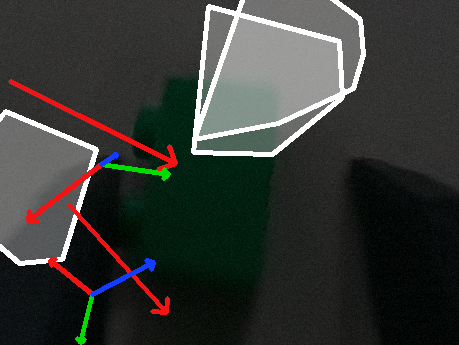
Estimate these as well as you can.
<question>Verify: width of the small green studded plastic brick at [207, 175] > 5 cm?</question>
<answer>no</answer>
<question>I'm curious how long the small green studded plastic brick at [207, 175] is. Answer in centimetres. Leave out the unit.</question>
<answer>3.4</answer>
